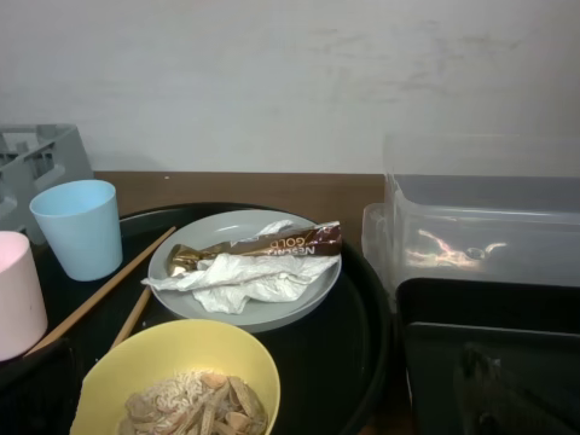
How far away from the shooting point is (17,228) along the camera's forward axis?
1.347 ft

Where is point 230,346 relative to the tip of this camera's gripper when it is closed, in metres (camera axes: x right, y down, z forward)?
(-0.036, 0.056, 0.178)

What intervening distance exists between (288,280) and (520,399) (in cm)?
29.2

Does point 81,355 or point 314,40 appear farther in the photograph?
point 314,40

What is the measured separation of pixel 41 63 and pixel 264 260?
501 millimetres

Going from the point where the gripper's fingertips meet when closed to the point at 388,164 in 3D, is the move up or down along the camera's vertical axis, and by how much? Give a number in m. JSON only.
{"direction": "up", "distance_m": 0.093}

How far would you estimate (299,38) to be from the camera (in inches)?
21.21

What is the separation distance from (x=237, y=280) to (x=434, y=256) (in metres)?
0.167

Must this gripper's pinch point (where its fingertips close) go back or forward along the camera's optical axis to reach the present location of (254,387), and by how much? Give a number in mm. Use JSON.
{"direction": "forward", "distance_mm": 165}

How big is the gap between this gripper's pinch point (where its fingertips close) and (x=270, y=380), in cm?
16.2

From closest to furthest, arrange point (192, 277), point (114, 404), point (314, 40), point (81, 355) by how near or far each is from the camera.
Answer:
point (114, 404), point (81, 355), point (192, 277), point (314, 40)

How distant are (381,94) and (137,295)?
42.3cm

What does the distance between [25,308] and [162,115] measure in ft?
1.274

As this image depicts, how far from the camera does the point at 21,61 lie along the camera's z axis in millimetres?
580

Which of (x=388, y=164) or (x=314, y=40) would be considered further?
(x=314, y=40)

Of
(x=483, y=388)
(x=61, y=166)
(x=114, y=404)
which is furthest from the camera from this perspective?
(x=61, y=166)

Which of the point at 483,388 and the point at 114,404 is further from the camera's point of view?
the point at 114,404

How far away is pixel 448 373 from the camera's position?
0.295 m

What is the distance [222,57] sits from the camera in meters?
0.557

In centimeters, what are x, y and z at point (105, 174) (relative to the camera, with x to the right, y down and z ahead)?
(-31.1, -7.2, 64.2)

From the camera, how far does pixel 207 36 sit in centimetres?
54.6

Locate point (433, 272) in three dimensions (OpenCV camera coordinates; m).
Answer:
(0.119, 0.046, 0.335)

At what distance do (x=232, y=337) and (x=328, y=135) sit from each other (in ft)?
1.323

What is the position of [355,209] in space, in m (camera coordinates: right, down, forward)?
(0.085, -0.010, 0.520)

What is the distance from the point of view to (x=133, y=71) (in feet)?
1.887

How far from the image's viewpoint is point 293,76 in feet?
1.851

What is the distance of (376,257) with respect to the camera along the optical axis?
16.41 inches
